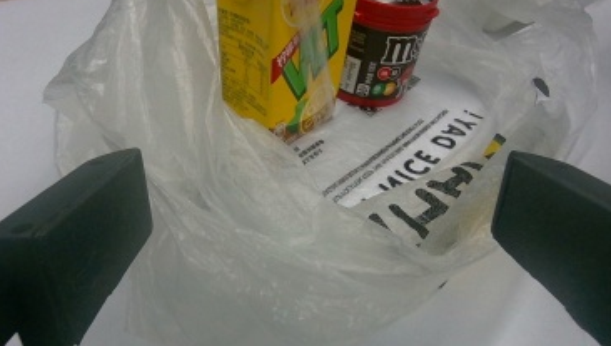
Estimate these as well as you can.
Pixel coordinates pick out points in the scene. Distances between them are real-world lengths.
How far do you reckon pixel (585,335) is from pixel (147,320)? Around 19.2 centimeters
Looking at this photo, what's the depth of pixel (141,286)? Around 14.6 centimeters
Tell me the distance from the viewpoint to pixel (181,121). Around 13.2 centimeters
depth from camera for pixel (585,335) Around 16.5 centimeters
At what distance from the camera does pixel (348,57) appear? Around 24.5 centimeters
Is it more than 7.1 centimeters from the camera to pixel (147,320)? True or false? True
